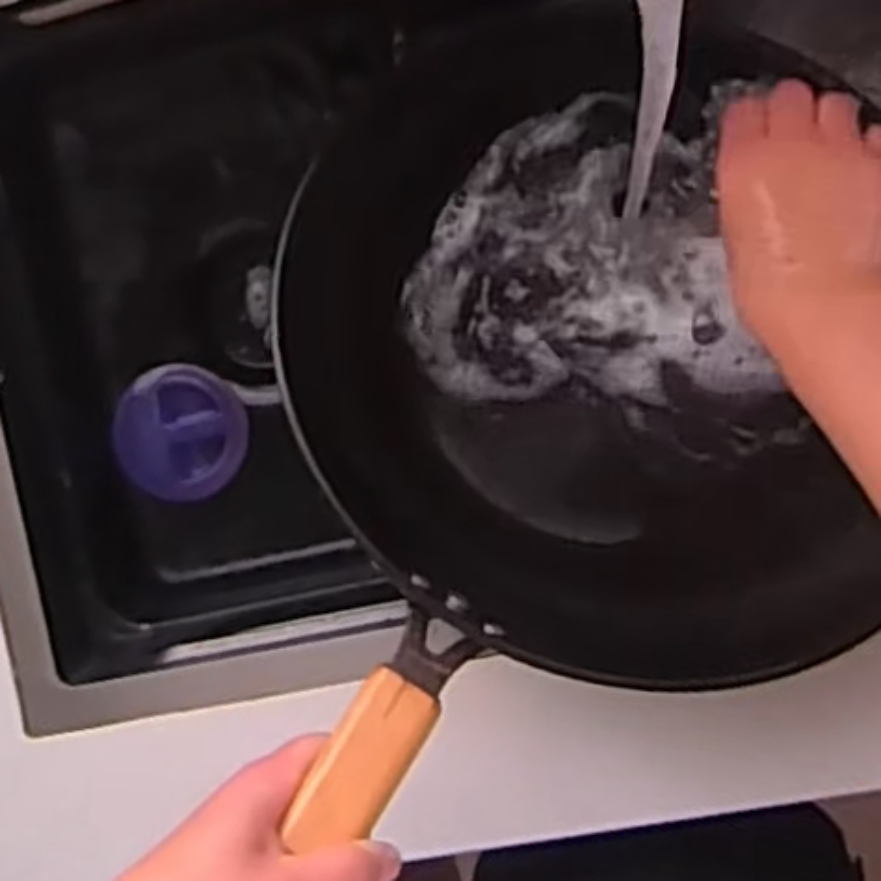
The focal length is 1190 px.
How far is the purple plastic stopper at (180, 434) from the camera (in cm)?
72.7
